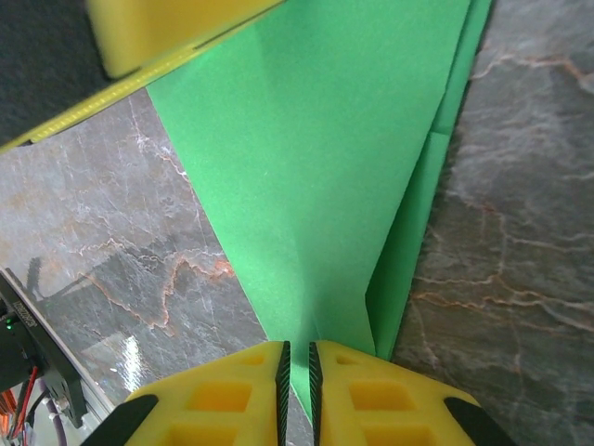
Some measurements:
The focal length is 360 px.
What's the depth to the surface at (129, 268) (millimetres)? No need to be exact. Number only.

159

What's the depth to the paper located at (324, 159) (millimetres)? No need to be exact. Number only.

73

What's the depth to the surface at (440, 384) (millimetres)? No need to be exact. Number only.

68

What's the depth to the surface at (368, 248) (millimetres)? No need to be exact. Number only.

74

